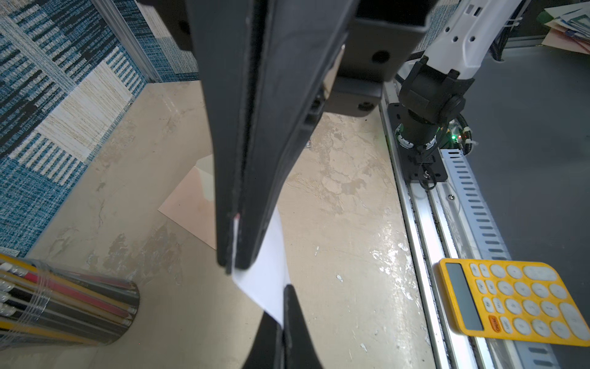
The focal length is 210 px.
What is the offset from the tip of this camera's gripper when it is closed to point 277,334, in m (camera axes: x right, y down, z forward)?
(-0.001, -0.004, -0.027)

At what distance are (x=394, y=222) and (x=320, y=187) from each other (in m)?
0.136

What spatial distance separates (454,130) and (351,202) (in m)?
0.264

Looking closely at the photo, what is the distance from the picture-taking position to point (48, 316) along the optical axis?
220 mm

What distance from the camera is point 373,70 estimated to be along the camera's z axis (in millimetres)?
89

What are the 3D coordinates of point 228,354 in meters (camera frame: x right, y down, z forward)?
(-0.075, 0.225, 0.282)

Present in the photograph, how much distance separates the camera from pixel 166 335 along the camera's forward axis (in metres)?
0.303

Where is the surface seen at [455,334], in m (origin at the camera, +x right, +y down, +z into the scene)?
(0.221, 0.187, 0.265)

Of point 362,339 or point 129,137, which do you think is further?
point 129,137

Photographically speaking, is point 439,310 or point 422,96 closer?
point 439,310

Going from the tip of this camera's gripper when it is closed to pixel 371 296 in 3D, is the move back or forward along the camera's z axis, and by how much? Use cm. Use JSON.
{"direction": "forward", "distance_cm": 20.2}

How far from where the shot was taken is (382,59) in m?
0.084

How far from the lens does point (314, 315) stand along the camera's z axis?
293 millimetres

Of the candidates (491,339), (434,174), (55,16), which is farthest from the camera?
(55,16)

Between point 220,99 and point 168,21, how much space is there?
0.050 m

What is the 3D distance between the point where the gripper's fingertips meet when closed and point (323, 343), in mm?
246

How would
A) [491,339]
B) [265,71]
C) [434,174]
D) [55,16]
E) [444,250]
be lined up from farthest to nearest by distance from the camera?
[55,16]
[434,174]
[444,250]
[491,339]
[265,71]

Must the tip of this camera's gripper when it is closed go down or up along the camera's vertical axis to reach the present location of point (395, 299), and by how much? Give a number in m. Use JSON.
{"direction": "down", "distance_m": 0.109}

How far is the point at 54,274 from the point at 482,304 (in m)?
0.518

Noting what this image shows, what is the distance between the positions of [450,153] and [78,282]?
615 millimetres

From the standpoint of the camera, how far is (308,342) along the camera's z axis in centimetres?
6.3

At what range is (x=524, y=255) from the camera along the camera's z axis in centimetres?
29.6

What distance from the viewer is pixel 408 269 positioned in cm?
30.7

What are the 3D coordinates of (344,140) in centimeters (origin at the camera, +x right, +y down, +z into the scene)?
(13.3, -7.8, 45.2)

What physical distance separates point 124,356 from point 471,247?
0.530m

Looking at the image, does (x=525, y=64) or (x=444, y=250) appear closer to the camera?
(x=444, y=250)

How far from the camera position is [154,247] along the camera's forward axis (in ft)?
1.239
